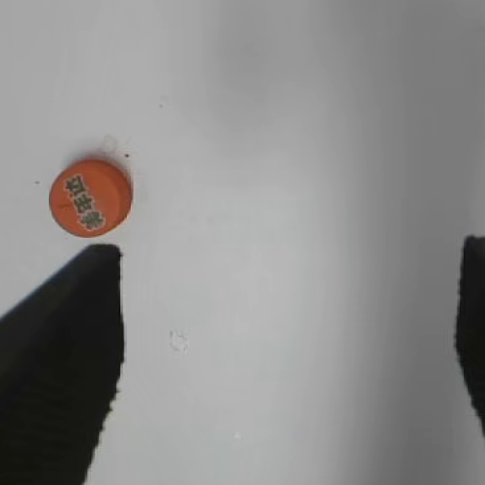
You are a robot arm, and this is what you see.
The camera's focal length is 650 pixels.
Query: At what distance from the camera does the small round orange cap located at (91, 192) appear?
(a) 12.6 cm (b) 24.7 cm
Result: (b)
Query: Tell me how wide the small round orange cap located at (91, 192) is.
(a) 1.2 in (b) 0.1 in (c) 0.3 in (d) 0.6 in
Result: (a)
